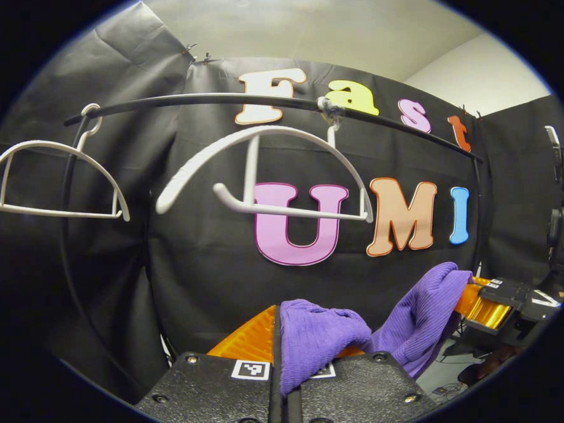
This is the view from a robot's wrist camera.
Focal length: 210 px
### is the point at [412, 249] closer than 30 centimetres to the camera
No

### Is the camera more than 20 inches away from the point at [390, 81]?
Yes

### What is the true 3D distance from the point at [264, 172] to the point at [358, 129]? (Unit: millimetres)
It's about 387 millimetres.

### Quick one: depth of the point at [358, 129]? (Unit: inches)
Depth: 25.3 inches.

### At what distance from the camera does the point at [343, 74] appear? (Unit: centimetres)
Close to 69.2 centimetres.

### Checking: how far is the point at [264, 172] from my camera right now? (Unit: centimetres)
Around 62.4 centimetres.

